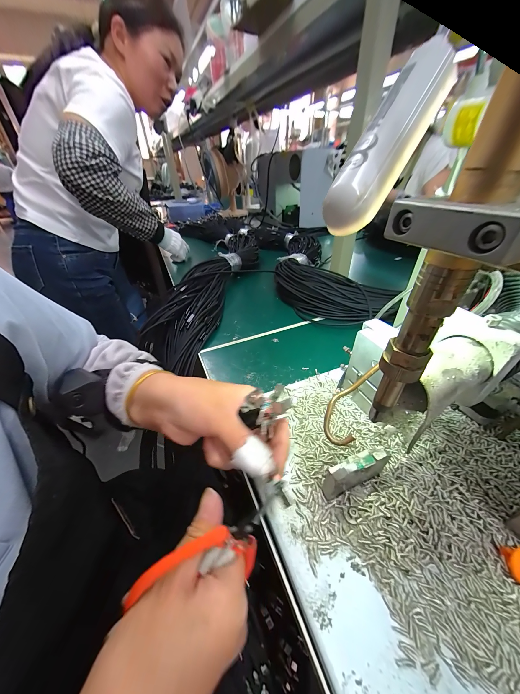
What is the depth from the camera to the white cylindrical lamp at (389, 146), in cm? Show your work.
Edge pixels: (449, 42), (332, 235)
Physical size across the view ≈ 9.7 cm
Apparent size = √((449 − 332)² + (235 − 42)²) = 226 px
Focal length ≈ 230 px
Depth = focal length × physical size / apparent size = 230 × 9.7 / 226 = 9.9 cm
